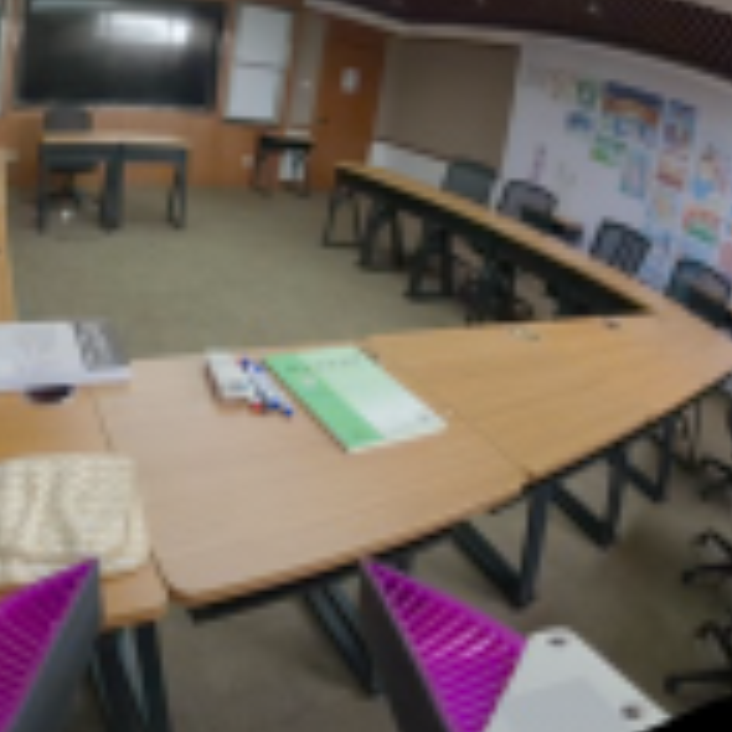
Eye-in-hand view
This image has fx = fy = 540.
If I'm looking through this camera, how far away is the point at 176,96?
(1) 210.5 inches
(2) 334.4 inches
1
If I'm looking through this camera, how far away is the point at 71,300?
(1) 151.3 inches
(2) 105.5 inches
2
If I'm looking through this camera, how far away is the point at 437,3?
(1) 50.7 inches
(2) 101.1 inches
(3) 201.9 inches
3
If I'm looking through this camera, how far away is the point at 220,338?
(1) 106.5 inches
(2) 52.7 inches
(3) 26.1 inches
1
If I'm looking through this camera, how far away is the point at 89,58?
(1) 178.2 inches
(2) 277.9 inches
1
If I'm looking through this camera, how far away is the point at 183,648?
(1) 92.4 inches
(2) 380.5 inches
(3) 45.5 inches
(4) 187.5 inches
3
